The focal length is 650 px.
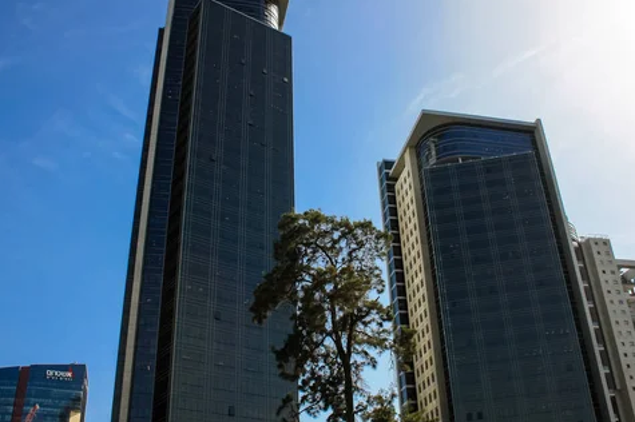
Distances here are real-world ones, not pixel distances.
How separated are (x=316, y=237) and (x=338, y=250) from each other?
1122 millimetres

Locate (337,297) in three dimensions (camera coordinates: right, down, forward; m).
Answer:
(0.78, 3.37, 25.18)

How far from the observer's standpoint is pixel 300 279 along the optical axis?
26.8 meters

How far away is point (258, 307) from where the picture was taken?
87.5ft

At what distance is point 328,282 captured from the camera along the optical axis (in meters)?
25.6

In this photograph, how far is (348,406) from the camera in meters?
24.6

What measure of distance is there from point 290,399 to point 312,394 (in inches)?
34.1

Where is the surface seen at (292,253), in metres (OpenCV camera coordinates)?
(-1.05, 1.77, 26.97)

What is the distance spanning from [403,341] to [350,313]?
242cm

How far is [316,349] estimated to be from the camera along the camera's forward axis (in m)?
26.1

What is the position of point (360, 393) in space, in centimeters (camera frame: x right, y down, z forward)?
(167, 716, 2528)

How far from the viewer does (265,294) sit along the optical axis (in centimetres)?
2668

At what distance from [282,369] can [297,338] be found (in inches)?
72.0

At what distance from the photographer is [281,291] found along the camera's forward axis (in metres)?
26.6

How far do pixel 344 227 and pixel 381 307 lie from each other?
379 cm

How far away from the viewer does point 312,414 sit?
25.6 meters

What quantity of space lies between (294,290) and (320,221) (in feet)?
10.2

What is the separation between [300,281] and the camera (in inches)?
1055
